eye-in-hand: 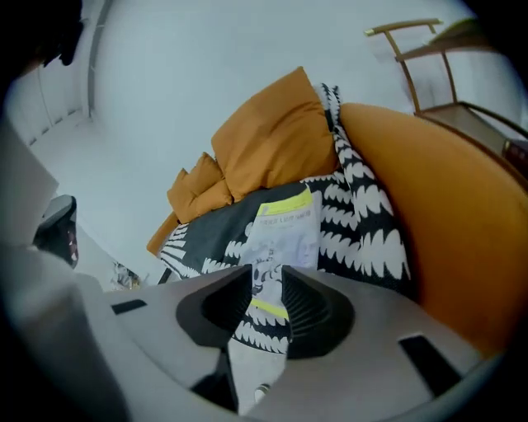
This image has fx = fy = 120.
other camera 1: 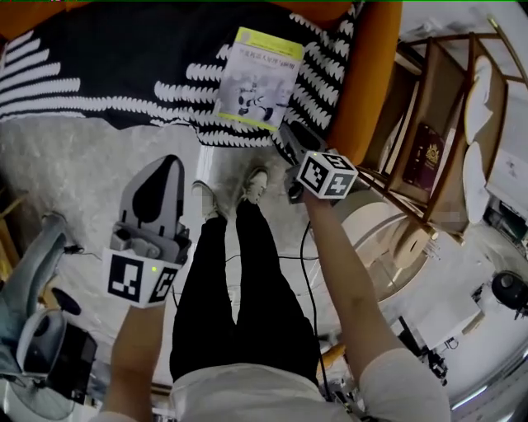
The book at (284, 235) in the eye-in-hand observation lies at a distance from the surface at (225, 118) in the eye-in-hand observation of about 67 centimetres.
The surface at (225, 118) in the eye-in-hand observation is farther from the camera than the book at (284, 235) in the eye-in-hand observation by 32 centimetres.
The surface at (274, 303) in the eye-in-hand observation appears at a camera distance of 17 centimetres.
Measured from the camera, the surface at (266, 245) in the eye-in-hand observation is 27 centimetres away.
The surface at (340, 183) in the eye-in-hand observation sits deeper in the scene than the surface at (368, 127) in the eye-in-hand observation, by 10 centimetres.
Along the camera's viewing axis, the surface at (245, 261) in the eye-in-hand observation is 27 centimetres out.
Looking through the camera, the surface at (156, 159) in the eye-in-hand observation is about 95 centimetres away.
